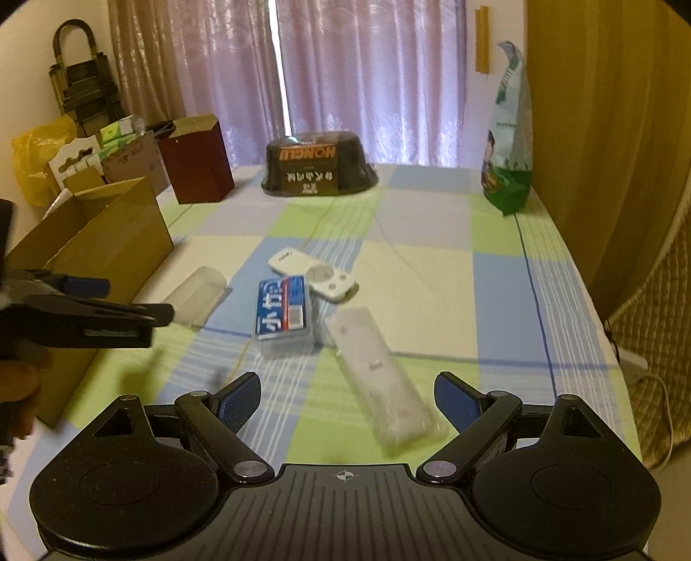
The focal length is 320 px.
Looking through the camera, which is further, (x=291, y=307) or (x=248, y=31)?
(x=248, y=31)

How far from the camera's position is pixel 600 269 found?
2.124ft

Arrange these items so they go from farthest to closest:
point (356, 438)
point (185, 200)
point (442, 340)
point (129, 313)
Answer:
point (185, 200) → point (442, 340) → point (356, 438) → point (129, 313)

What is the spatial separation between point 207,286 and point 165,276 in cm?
8.8

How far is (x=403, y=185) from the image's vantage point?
542 mm

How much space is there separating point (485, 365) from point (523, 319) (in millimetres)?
79

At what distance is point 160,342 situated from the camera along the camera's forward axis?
321mm

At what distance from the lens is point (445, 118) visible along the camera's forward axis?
119.5 cm

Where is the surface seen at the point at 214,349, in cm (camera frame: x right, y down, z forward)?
(-13.4, 5.3, 31.1)

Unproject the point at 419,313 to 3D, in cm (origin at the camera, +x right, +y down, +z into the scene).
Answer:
(7.7, 1.5, 32.5)

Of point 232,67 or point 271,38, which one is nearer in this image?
point 271,38

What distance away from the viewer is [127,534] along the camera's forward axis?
3.2cm

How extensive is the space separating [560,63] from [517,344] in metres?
0.55

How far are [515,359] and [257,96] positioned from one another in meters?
1.59

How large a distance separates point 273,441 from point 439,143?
1.42 m

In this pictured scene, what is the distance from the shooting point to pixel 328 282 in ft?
1.15

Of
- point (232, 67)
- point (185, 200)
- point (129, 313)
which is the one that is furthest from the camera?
point (232, 67)

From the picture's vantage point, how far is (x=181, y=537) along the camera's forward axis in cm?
3.6

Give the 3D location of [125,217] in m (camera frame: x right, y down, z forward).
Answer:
(-0.290, -0.106, 0.345)

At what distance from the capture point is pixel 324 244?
0.43 m

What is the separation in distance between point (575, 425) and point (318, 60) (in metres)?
1.55

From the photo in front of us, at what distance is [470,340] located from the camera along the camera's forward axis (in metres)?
0.29

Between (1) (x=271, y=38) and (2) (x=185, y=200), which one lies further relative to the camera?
(1) (x=271, y=38)
